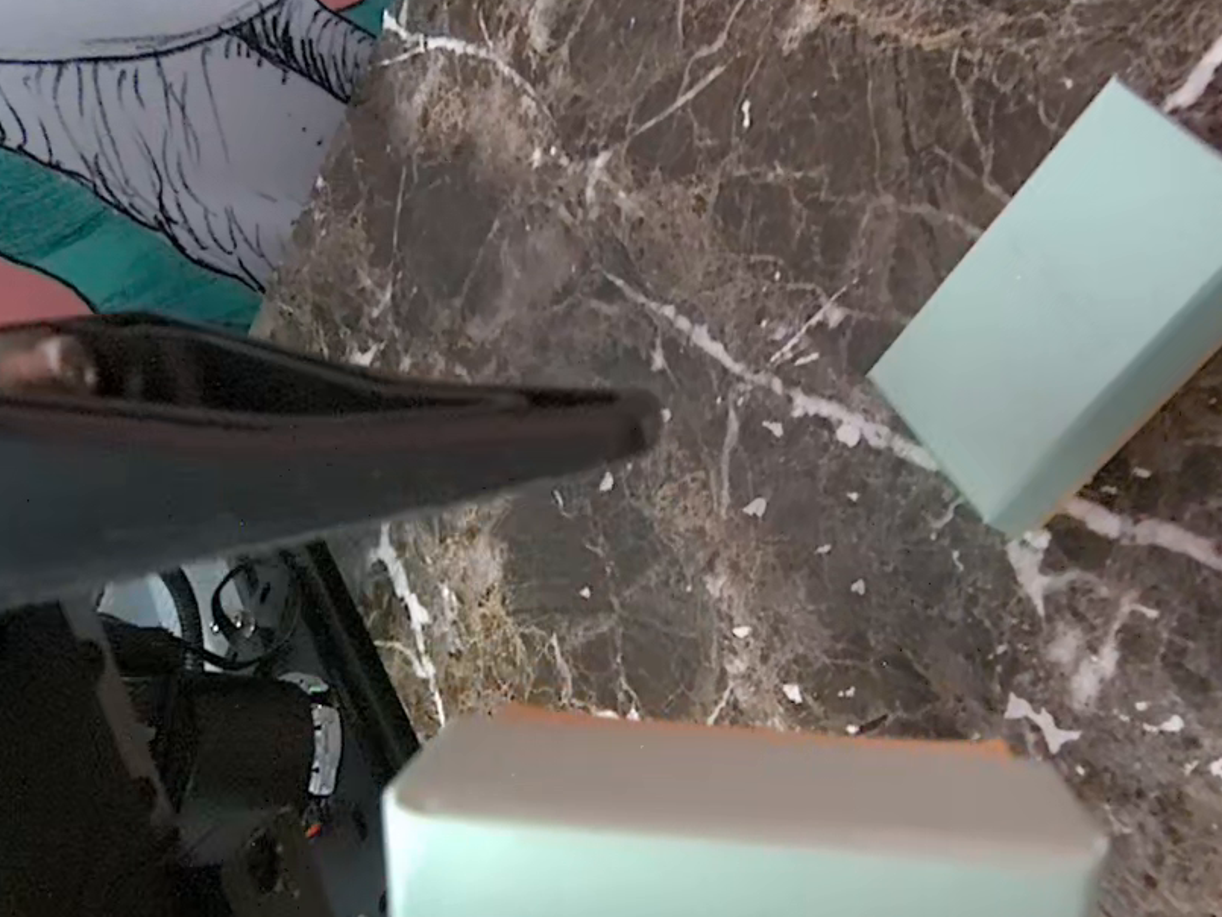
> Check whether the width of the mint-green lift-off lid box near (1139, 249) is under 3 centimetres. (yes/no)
No
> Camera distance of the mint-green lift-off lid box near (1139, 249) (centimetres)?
~21.2 centimetres
